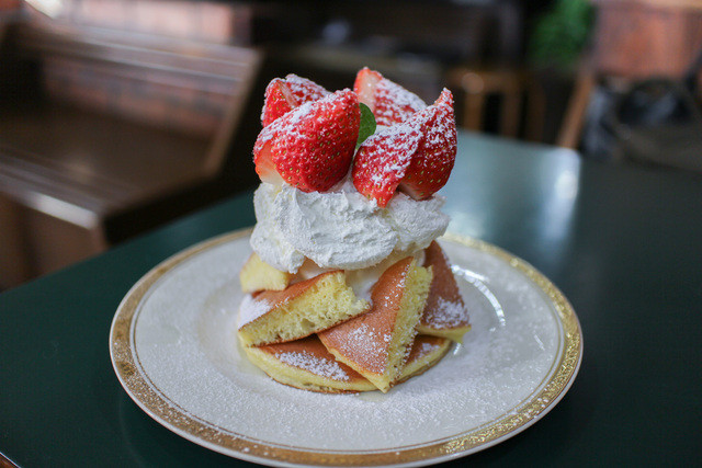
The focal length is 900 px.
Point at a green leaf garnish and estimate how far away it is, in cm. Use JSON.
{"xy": [365, 124], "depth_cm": 43.1}
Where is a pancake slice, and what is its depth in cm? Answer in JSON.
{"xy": [329, 371], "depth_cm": 40.8}
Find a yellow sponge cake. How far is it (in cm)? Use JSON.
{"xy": [383, 324], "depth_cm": 40.8}
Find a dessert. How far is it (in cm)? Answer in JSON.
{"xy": [349, 237], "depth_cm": 41.0}
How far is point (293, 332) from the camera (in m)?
0.427
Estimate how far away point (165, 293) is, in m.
0.462
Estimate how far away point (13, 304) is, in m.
0.474
